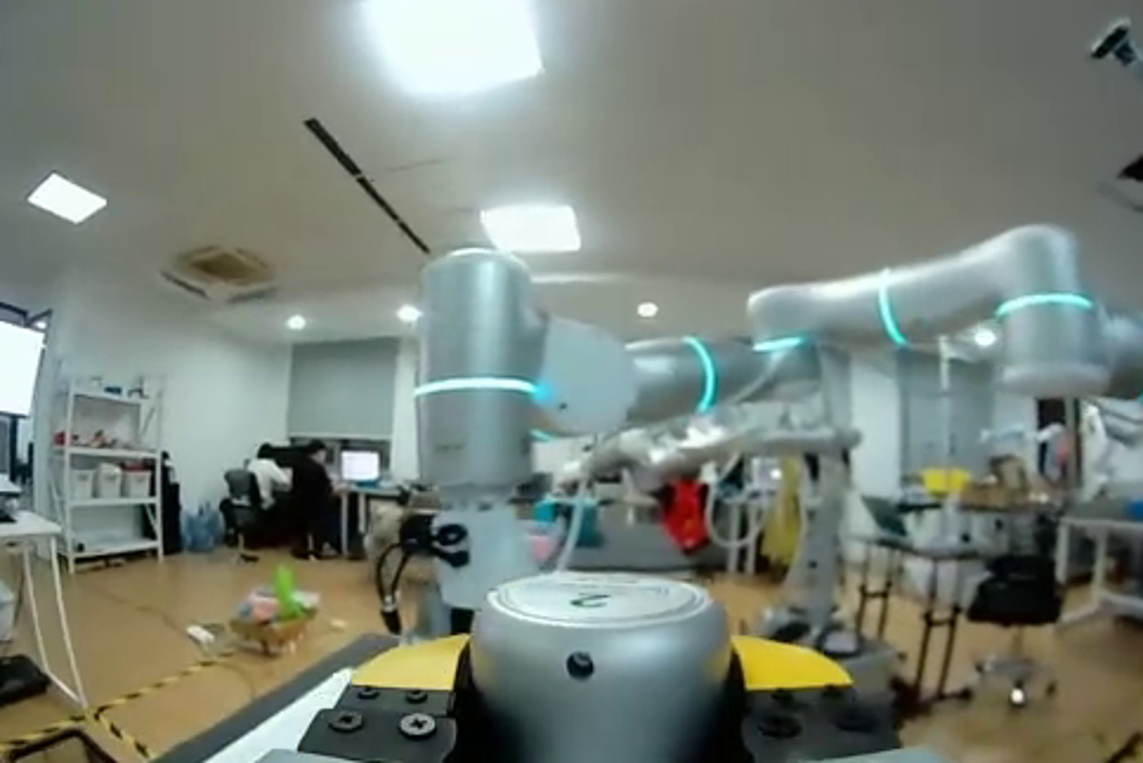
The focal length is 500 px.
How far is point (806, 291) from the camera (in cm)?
65.2
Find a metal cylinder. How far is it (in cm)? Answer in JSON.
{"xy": [480, 324], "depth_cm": 37.1}
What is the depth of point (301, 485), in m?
4.290
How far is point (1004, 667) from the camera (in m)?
1.670
